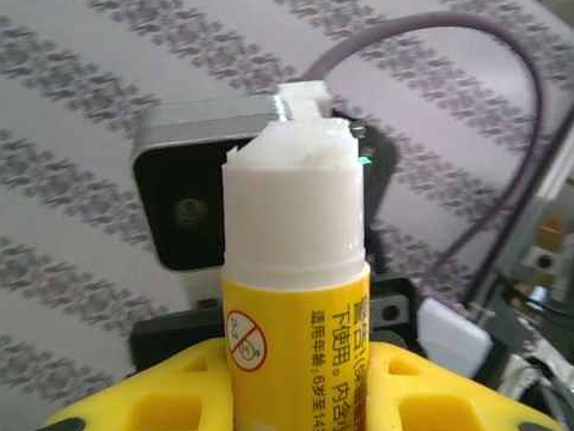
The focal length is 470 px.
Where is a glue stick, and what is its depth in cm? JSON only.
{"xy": [297, 272], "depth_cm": 7.2}
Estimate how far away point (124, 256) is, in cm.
68.3
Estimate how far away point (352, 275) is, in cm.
7.5
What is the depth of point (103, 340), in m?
0.694
